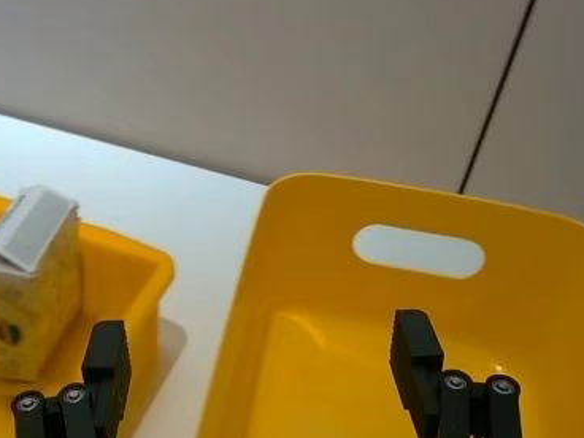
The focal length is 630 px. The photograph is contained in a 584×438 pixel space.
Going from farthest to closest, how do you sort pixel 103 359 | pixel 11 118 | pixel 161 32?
1. pixel 11 118
2. pixel 161 32
3. pixel 103 359

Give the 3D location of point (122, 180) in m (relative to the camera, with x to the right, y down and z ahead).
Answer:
(-0.147, -0.034, 0.534)

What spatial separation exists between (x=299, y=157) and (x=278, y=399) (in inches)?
8.90

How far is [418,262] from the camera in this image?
496 mm

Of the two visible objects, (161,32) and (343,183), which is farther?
(161,32)

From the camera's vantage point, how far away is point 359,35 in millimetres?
458

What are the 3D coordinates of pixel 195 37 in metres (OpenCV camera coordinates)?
(-0.077, -0.144, 0.495)

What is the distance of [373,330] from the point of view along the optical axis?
43.7 cm

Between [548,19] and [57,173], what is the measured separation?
1.285 ft

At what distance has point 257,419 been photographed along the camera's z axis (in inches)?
14.76

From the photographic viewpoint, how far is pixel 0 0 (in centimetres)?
51.9

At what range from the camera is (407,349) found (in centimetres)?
16.8

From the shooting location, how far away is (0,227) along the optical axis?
310mm

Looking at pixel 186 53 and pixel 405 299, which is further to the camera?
pixel 186 53

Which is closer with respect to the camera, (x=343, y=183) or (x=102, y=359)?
(x=102, y=359)

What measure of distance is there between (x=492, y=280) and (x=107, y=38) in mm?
357

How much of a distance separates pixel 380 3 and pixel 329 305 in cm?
21.0

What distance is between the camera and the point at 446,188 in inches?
20.38

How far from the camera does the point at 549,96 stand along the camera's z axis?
44.5 centimetres

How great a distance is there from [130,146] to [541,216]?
1.200ft

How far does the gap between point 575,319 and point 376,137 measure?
203mm

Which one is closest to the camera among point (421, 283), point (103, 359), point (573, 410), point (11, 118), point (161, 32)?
point (103, 359)

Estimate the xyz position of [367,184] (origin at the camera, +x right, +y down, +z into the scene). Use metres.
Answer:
(0.044, -0.020, 0.378)
